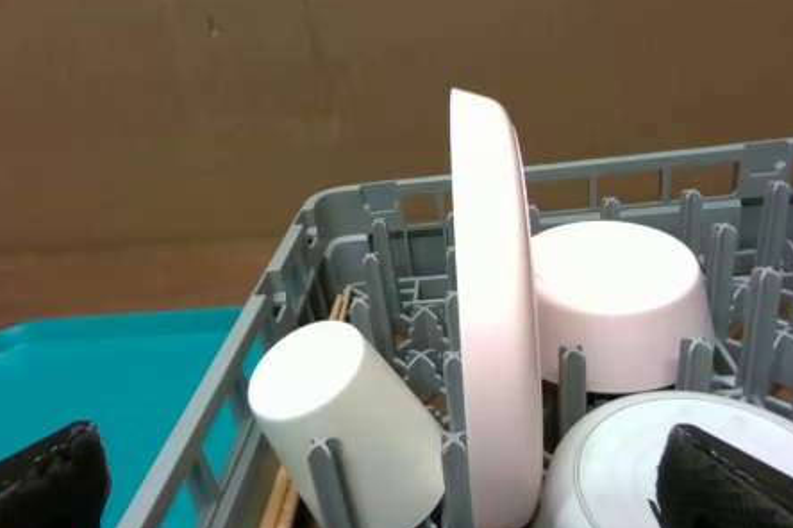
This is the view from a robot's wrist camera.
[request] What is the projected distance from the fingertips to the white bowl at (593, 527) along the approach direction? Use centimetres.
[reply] approximately 4.9 cm
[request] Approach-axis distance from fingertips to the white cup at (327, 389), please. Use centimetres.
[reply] approximately 11.7 cm
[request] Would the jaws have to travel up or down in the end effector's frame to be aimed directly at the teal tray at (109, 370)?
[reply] down
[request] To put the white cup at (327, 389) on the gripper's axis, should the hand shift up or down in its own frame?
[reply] down
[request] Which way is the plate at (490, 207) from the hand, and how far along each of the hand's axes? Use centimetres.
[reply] right: 3.2 cm; up: 0.9 cm; forward: 8.8 cm
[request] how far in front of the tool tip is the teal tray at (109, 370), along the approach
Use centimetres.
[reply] approximately 30.5 cm
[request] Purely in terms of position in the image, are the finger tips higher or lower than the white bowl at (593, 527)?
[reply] higher
